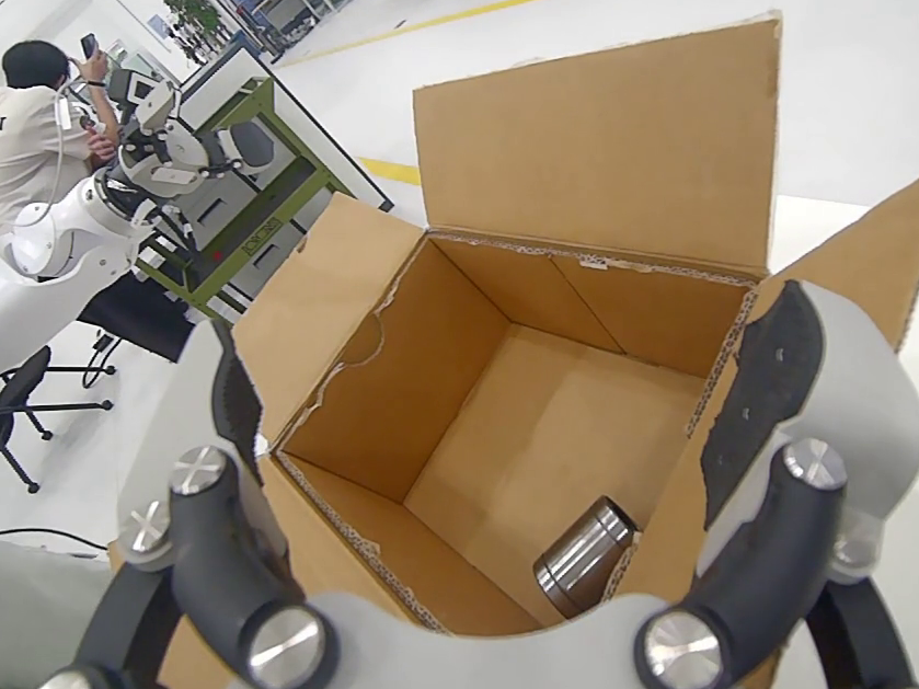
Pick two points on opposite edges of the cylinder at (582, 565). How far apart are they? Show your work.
Actual size ≈ 7.5 cm
Opposite edges: (549, 600), (630, 518)
Size in the image = √((630 − 549)² + (600 − 518)²) = 115 px
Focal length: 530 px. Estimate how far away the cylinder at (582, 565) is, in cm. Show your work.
Distance from the camera = focal length × actual size ÷ size in the image = 530 × 7.5 ÷ 115 = 34.6 cm
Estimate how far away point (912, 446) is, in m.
0.07
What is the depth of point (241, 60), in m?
1.83
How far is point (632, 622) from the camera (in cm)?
6.0
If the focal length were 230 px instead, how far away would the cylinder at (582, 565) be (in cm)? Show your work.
Distance from the camera = focal length × actual size ÷ size in the image = 230 × 7.5 ÷ 115 = 15.0 cm
